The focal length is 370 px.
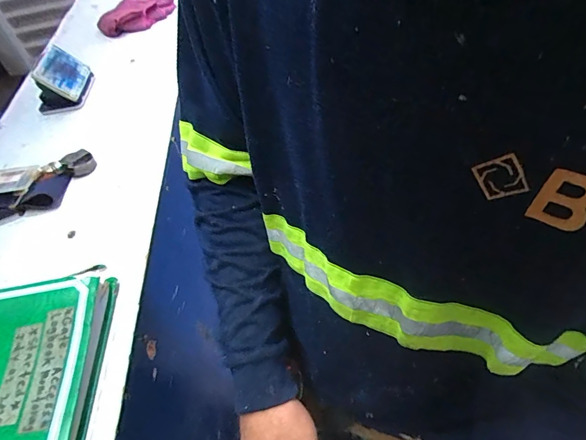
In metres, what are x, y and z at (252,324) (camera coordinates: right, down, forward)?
(-0.036, 0.095, 0.329)

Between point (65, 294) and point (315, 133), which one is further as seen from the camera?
point (65, 294)

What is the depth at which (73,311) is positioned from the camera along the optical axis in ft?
1.060

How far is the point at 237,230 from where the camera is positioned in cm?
35.4

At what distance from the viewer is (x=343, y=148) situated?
22.4 cm

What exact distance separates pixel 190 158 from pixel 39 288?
7.22 inches

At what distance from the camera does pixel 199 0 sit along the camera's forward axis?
0.838ft

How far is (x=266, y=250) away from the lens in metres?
0.356

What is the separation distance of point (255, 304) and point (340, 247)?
0.116 m

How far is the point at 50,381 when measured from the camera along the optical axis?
290mm

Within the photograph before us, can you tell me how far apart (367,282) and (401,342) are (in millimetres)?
57

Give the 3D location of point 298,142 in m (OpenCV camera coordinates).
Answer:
(0.004, -0.049, 0.247)

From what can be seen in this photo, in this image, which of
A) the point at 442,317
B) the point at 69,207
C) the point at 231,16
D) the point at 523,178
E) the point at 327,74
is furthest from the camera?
the point at 69,207

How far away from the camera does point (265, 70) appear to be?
0.236m

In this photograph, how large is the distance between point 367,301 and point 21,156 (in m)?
0.529

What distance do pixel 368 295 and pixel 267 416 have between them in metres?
0.138

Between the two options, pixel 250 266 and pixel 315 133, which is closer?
pixel 315 133

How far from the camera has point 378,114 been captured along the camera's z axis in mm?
205

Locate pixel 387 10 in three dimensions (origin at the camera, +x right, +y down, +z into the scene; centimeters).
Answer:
(4.3, -9.5, 17.8)

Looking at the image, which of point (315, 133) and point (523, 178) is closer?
point (523, 178)

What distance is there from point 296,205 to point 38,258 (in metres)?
0.373

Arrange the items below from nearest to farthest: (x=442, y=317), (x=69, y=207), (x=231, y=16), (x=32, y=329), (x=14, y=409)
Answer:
(x=231, y=16)
(x=442, y=317)
(x=14, y=409)
(x=32, y=329)
(x=69, y=207)

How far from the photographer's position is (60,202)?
1.556 ft
